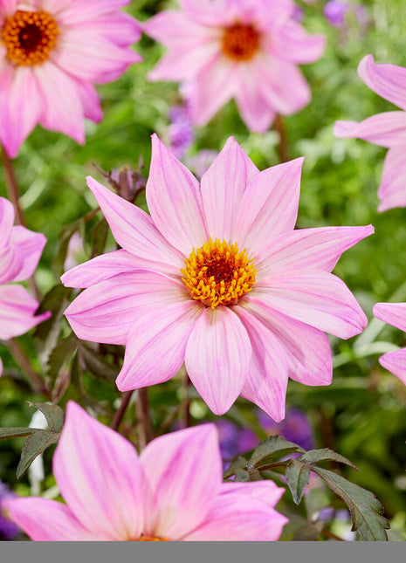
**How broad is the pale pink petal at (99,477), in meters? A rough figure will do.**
0.02m

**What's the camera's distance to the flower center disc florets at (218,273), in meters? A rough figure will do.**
0.37m

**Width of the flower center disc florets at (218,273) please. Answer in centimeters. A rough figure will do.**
2cm

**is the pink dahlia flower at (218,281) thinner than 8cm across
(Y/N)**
N

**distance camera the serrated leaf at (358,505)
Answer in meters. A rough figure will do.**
0.35m

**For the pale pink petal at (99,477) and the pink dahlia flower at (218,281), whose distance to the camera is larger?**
the pink dahlia flower

